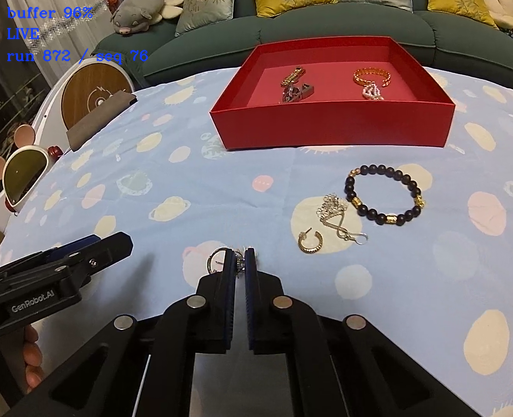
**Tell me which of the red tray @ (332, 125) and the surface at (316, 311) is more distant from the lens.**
the red tray @ (332, 125)

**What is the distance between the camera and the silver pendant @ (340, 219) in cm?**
16.9 centimetres

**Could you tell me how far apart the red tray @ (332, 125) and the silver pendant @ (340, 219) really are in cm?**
8.7 centimetres

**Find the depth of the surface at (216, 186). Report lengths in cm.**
22.4 centimetres

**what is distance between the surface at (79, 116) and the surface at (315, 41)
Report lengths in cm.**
108.1 centimetres

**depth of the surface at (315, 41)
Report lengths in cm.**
31.5 centimetres

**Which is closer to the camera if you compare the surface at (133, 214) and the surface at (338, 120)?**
the surface at (338, 120)

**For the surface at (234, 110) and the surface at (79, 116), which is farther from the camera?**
the surface at (79, 116)

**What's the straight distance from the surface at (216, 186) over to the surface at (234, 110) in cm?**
7.3 centimetres

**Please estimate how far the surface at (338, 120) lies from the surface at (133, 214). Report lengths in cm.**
22.6 centimetres

